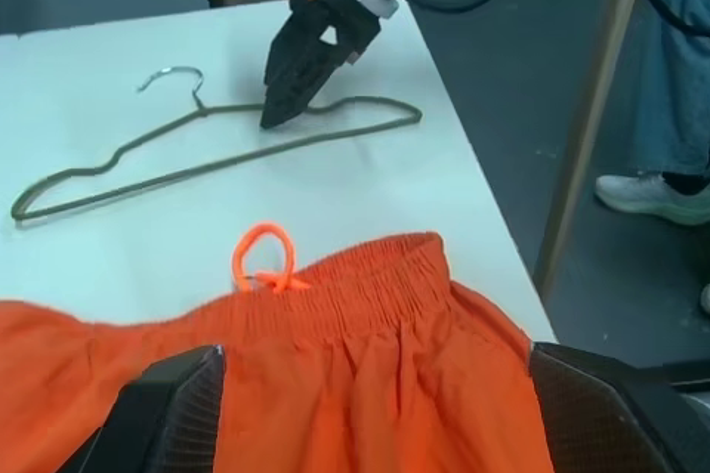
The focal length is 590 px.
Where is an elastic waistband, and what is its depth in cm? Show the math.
Position in the image: (382, 283)
Opposite edges: (191, 336), (448, 266)
Span in pixels = sqrt((448 - 191)^2 + (336 - 266)^2) = 266 px
True span ≈ 10.6 cm
Depth = focal length * true span / span in pixels = 590 * 10.6 / 266 = 23.5 cm
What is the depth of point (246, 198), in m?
0.34
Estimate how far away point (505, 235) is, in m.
0.30
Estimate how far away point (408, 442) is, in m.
0.20
